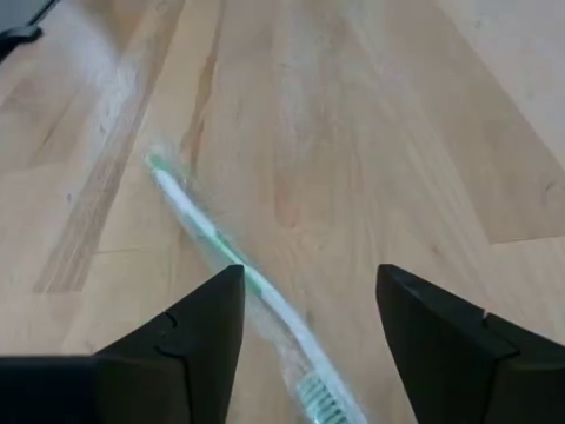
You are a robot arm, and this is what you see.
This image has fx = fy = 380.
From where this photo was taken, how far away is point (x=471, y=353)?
It's roughly 6 cm from the lens.
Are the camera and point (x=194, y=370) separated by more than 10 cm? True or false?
false
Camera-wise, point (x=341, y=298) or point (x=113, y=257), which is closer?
It's point (x=341, y=298).
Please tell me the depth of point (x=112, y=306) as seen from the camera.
Its depth is about 17 cm.
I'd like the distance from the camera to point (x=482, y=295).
It's about 15 cm away.
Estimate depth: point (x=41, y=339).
Looks like 17 cm.
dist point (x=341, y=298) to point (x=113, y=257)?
Close to 12 cm.
